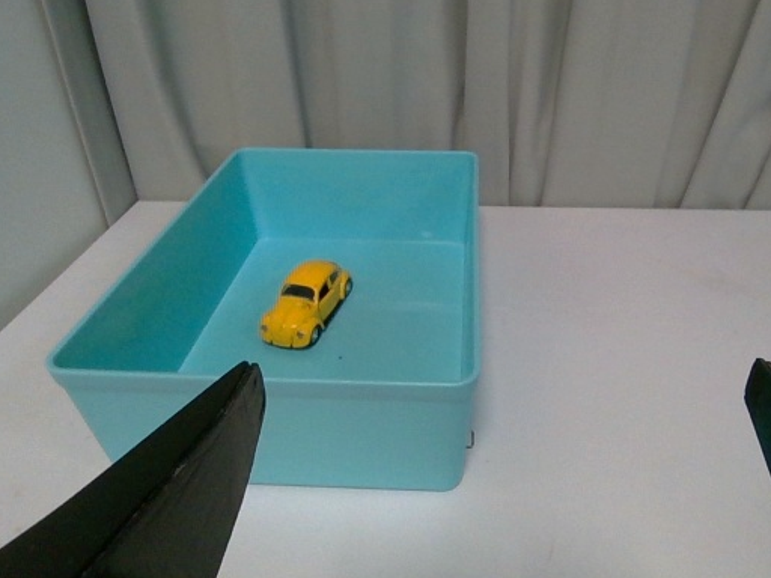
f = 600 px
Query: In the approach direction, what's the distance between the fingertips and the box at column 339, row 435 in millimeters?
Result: 166 mm
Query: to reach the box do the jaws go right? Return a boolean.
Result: false
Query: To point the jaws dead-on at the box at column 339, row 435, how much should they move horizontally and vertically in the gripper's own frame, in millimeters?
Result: left by 68 mm, then down by 200 mm
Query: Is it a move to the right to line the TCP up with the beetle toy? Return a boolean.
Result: false
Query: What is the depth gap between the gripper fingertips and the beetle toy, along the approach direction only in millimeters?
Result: 307 mm
